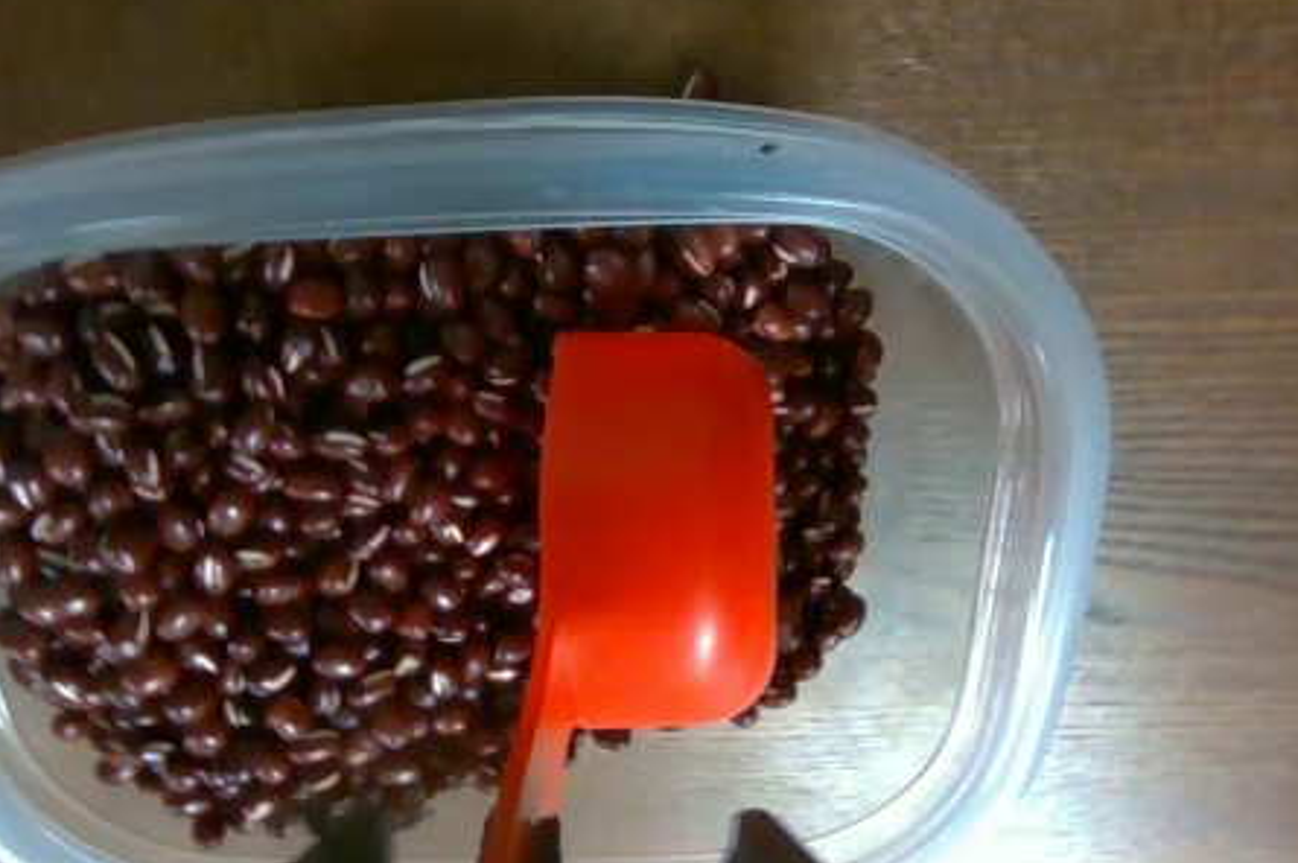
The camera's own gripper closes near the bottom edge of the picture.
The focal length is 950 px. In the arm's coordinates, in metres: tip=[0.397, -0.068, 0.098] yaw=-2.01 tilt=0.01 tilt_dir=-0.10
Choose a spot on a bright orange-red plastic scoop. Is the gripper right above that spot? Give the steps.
Bright orange-red plastic scoop: at (657, 523)
Spot straight below the gripper: (570, 704)
Offset right in the image ~ 0.010 m
Offset up in the image ~ 0.020 m
Image right, in the arm's axes = (cos(yaw), sin(yaw)) = (cos(-2.01), sin(-2.01)) = (-0.425, -0.905)
Image up, in the arm's axes = (-sin(yaw), cos(yaw)) = (0.905, -0.425)
Move = offset right * image right + offset up * image up = 0.010 * (-0.425, -0.905) + 0.020 * (0.905, -0.425) = (0.014, -0.018) m
New position = tip + move = (0.397, -0.068) + (0.014, -0.018) = (0.411, -0.086) m
Distance to move = sqrt(0.014**2 + (-0.018)**2) = 0.023 m
Lined up (within 0.02 m)? 0.023 >= 0.02, so no
